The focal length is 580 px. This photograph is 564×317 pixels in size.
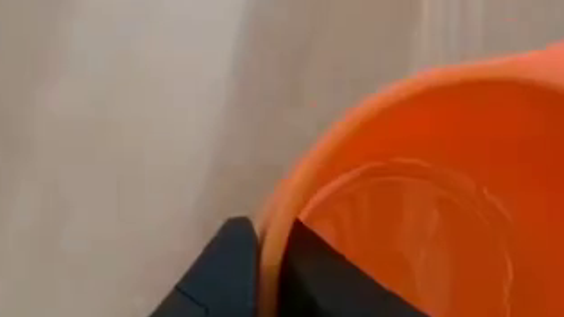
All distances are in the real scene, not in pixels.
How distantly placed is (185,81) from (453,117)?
2.83 inches

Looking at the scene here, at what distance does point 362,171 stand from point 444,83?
3.3 cm

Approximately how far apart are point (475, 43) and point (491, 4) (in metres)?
0.015

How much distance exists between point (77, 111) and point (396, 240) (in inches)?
3.49

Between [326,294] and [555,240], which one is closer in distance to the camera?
[326,294]

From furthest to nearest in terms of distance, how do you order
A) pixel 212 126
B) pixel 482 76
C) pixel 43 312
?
1. pixel 212 126
2. pixel 43 312
3. pixel 482 76

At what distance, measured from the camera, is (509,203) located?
14.2cm

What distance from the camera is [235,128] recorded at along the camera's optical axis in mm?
160

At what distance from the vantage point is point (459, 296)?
0.142 m

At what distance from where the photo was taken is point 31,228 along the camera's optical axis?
14.2 centimetres

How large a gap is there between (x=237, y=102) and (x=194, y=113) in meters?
0.012

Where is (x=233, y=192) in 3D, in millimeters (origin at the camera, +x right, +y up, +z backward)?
(-13, -9, -155)

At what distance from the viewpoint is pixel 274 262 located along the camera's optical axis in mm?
88

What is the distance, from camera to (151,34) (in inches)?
6.35

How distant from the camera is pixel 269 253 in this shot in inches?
3.54

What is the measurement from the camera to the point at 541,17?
18.9 cm

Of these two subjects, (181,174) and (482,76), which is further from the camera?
(181,174)

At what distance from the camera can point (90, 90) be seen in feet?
0.504

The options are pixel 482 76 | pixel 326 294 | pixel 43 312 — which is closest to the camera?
pixel 326 294

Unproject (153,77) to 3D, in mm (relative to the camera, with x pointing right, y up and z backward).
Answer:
(-36, 23, -158)

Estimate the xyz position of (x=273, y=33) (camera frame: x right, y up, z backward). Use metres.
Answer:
(-0.003, 0.036, -0.169)

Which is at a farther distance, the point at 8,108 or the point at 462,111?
the point at 8,108
